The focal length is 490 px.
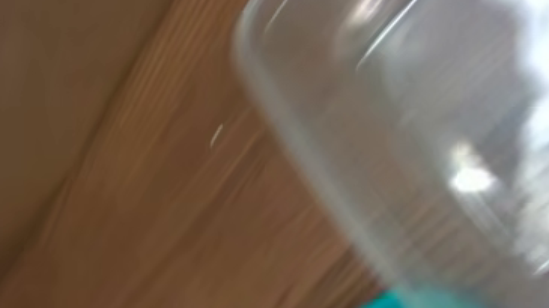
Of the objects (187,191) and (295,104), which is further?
(187,191)

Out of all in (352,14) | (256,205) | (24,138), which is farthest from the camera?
(24,138)

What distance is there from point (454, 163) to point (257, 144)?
0.484 ft

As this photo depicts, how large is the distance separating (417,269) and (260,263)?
12.2cm

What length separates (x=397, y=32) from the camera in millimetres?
291

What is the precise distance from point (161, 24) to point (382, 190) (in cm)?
25.0

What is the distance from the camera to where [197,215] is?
16.11 inches

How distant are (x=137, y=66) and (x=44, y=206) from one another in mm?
234

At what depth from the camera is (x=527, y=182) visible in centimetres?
23.4

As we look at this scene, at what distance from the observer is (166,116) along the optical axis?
0.432 m

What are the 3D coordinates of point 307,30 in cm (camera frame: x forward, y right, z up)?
(26.0, 1.7, 6.4)

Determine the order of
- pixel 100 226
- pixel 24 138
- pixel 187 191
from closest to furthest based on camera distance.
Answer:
pixel 187 191 < pixel 24 138 < pixel 100 226

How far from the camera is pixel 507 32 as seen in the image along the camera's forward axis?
25.5 cm

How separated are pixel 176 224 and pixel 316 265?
0.148m

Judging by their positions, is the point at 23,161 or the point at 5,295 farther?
the point at 5,295

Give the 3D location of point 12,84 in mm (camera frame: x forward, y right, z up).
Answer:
(399, -216, 57)

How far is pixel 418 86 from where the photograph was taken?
285mm

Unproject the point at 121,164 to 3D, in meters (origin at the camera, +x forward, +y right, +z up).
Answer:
(0.477, -0.151, -0.011)

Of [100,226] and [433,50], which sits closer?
[433,50]

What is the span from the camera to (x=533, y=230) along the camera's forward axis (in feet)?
0.784

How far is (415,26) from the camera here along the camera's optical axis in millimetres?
285

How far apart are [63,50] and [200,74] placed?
114 mm

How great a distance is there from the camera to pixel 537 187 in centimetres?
22.7
